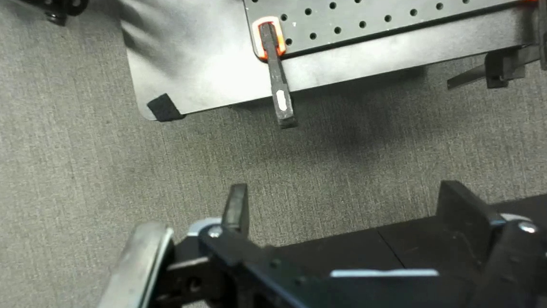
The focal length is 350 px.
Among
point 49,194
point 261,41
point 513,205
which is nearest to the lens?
point 261,41

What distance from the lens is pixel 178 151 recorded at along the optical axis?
1170mm

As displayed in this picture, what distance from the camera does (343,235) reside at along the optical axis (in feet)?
3.594

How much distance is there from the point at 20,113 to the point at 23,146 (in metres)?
0.109

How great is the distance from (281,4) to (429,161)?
87.6 centimetres

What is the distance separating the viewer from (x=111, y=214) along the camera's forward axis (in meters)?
1.220

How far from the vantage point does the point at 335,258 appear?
922 mm

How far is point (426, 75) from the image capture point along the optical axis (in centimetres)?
105.5

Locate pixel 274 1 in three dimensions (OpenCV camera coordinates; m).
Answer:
(0.002, -0.155, 0.360)

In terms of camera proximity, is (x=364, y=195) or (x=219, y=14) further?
(x=364, y=195)

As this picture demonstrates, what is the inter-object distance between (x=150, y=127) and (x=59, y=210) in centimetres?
44.6

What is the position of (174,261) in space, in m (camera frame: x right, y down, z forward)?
(-0.030, 0.032, 0.106)

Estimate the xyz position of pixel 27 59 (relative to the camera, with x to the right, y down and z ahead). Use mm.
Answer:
(-812, -311, 1190)

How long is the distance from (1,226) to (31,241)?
119 millimetres

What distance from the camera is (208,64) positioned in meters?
0.386

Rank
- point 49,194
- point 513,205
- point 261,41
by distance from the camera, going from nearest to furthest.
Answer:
point 261,41
point 513,205
point 49,194

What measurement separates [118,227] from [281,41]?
108.1cm

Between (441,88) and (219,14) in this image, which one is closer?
(219,14)

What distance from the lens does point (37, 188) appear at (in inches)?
48.79

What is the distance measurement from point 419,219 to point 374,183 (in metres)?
0.177

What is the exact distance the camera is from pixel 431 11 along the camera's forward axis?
345mm

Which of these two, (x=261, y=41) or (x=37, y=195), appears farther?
(x=37, y=195)

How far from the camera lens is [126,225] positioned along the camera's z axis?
3.994 ft
